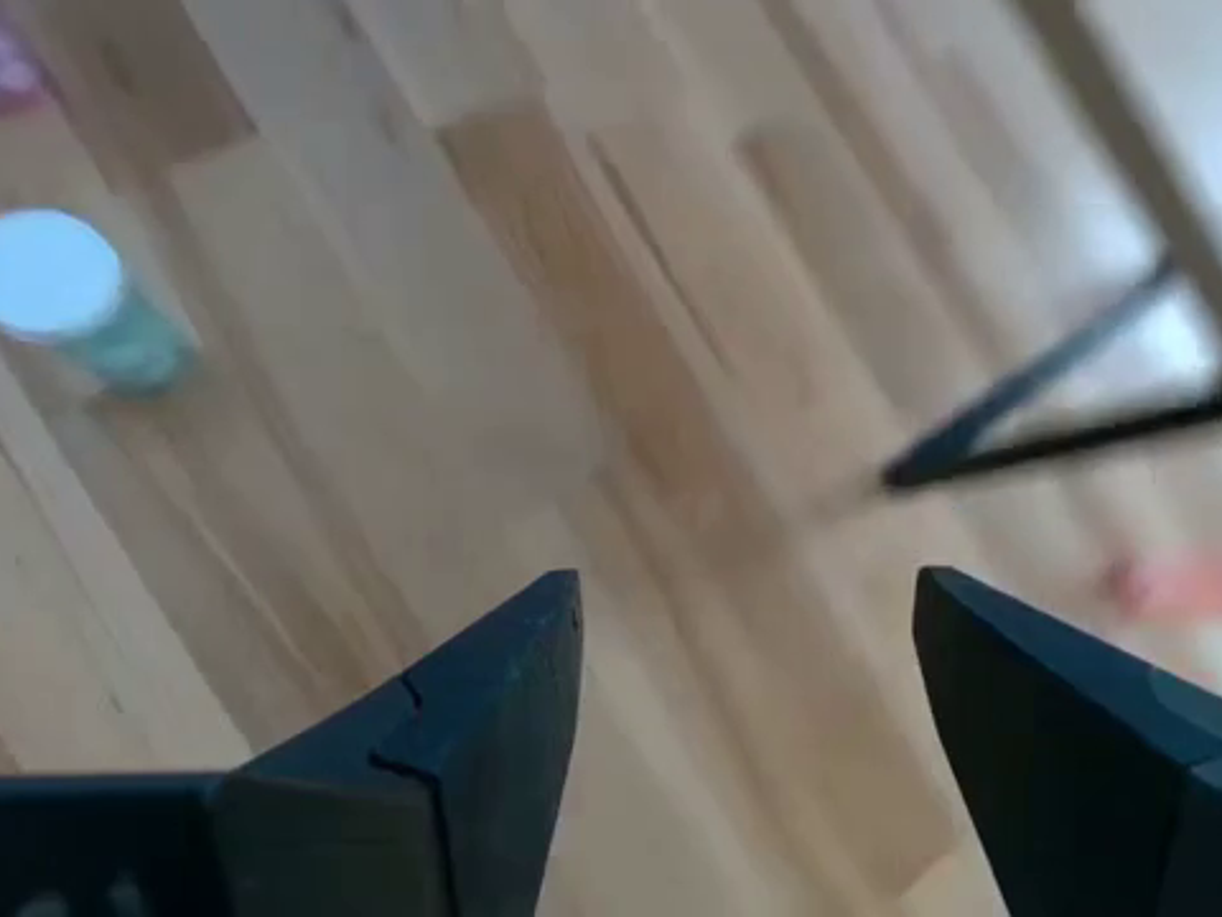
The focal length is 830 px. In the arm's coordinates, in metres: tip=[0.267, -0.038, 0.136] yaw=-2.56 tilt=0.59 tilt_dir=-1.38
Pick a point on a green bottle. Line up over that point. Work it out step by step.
Green bottle: at (72, 291)
Going straight down, the gripper lands at: (592, 608)
Error right in the picture ≈ -0.121 m
Error up in the picture ≈ 0.064 m
Picture right, in the arm's axes = (cos(yaw), sin(yaw)) = (cos(-2.56), sin(-2.56)) = (-0.836, -0.549)
Picture up, in the arm's axes = (-sin(yaw), cos(yaw)) = (0.549, -0.836)
Move = error right · picture right + error up · picture up = -0.121 · (-0.836, -0.549) + 0.064 · (0.549, -0.836) = (0.136, 0.013) m
Goal = tip + move = (0.267, -0.038) + (0.136, 0.013) = (0.403, -0.025) m
Length of the move = √(0.136² + 0.013²) = 0.137 m
Lined up already (within 0.02 m)? 0.137 ≥ 0.02, so no
